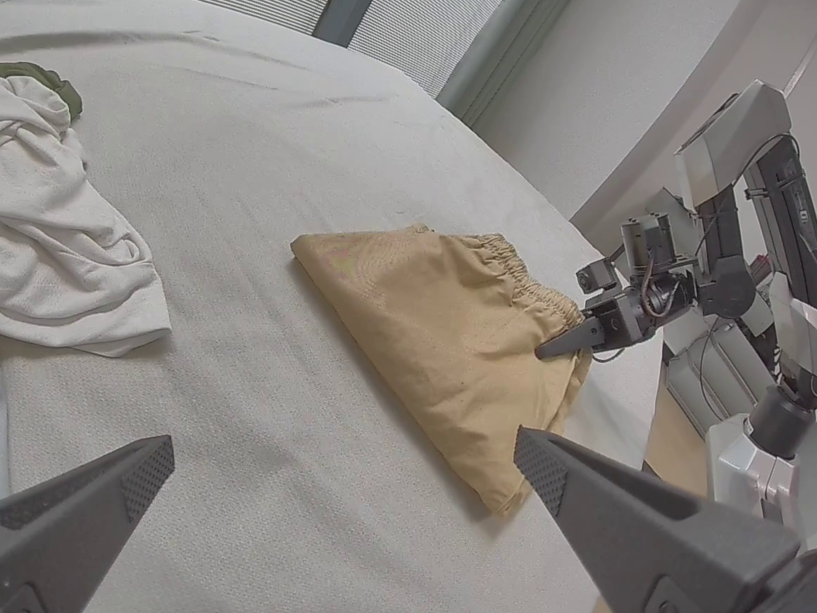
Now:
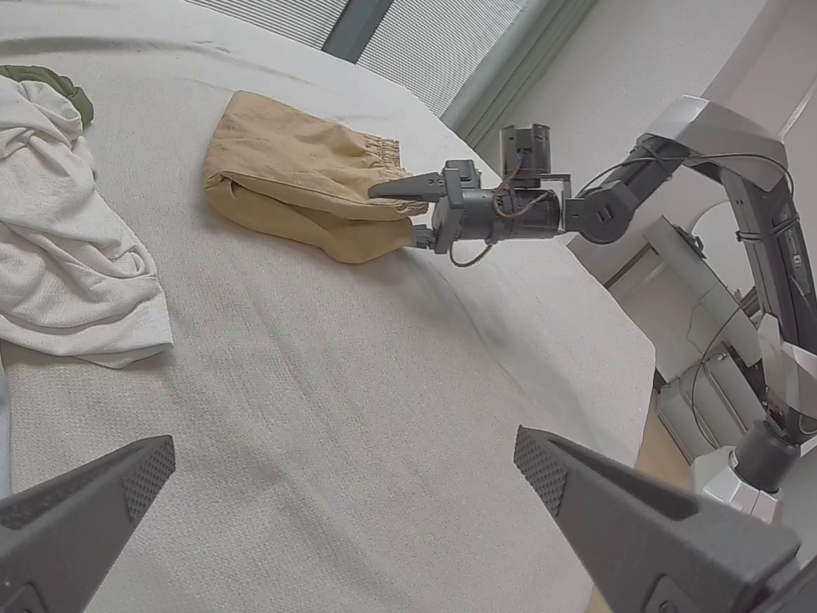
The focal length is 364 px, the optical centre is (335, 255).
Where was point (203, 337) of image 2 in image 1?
[202, 322]
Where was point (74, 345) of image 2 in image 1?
[70, 335]
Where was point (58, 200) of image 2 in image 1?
[48, 190]
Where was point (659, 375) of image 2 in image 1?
[667, 348]
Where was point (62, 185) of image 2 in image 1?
[51, 175]
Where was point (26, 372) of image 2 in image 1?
[22, 365]
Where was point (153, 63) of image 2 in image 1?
[141, 54]
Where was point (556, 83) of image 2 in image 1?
[550, 59]
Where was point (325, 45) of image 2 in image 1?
[315, 30]
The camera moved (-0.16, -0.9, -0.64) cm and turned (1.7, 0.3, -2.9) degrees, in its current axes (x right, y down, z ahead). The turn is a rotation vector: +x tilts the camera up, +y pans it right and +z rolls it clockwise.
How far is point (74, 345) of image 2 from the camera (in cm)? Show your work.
Same point in image 1: (70, 335)
Lens distortion: too large to triangulate
Depth by eye ~ 17.6 cm
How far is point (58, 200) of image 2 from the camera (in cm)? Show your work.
Same point in image 1: (48, 190)
Lens distortion: too large to triangulate
Depth by eye ~ 19.7 cm
